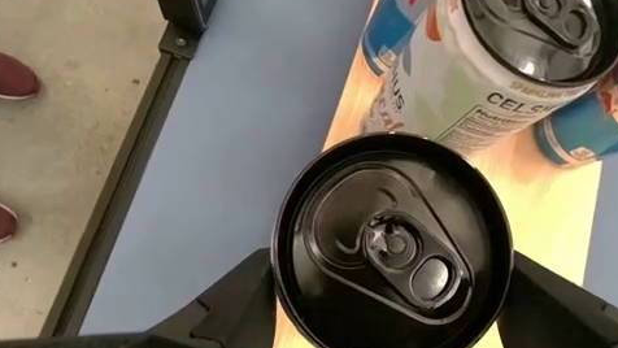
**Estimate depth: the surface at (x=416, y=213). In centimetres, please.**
9.6

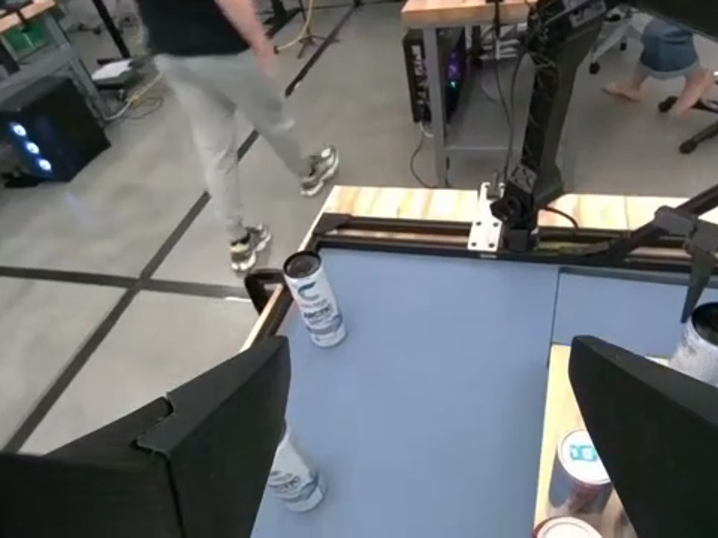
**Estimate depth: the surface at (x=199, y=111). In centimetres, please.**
174.0

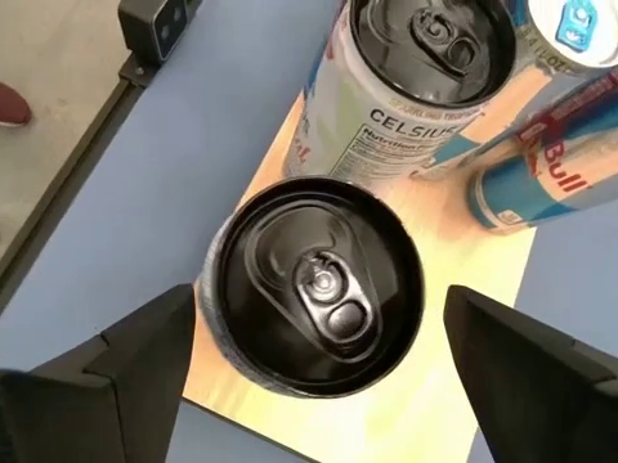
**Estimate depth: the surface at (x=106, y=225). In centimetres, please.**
27.6

